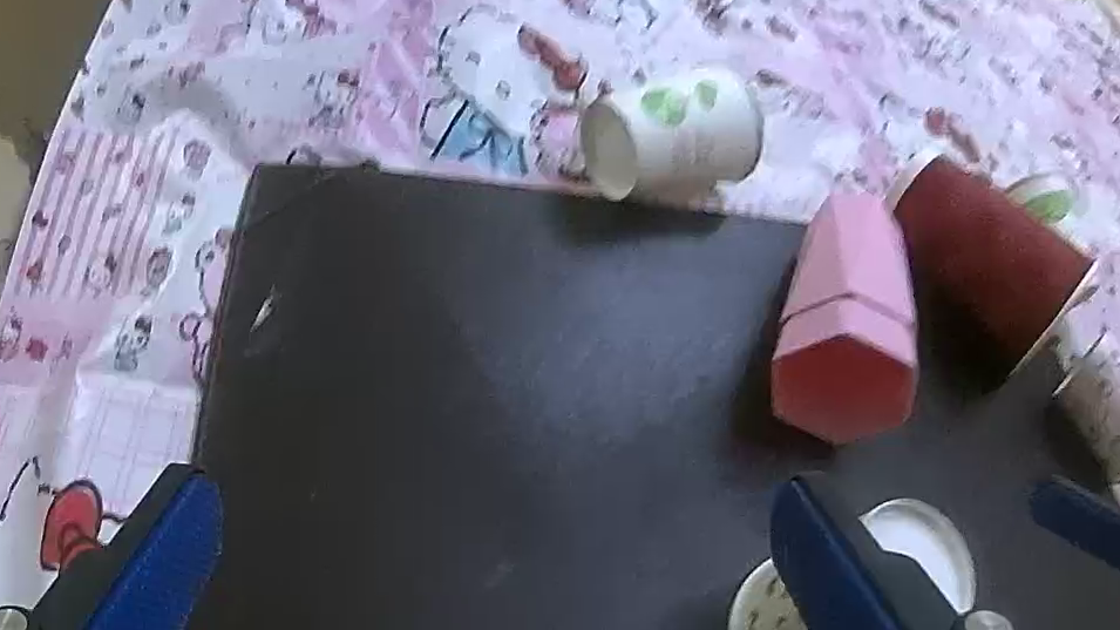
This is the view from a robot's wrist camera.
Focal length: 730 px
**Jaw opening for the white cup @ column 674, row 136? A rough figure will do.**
6 cm

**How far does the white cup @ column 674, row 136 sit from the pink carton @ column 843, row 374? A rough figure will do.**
14 cm

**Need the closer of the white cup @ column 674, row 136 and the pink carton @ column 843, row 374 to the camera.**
the pink carton

